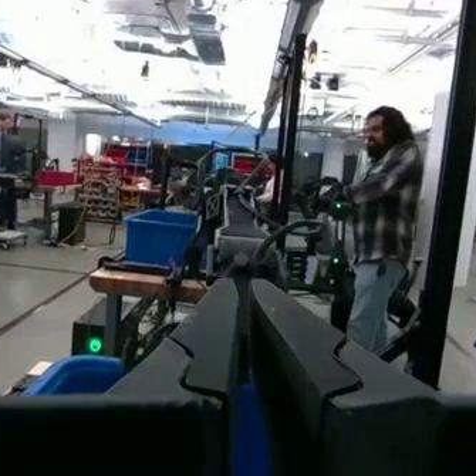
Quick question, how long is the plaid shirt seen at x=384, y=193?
0.5 m
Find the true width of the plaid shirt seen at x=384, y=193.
0.3 m
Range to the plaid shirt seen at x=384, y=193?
2.2 m
